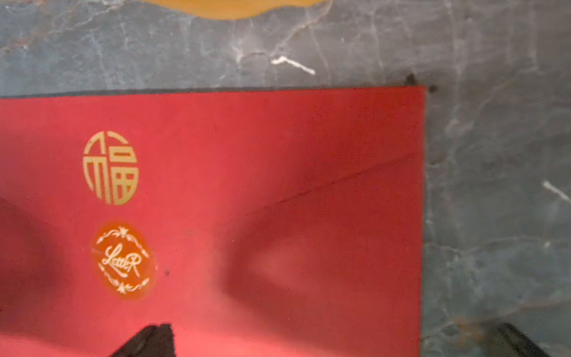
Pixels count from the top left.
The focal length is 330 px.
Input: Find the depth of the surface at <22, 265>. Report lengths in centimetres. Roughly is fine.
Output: 16
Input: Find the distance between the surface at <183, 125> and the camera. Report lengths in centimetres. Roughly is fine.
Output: 12
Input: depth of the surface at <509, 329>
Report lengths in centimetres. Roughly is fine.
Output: 9
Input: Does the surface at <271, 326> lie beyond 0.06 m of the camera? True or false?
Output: True
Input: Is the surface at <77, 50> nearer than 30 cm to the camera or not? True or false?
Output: True
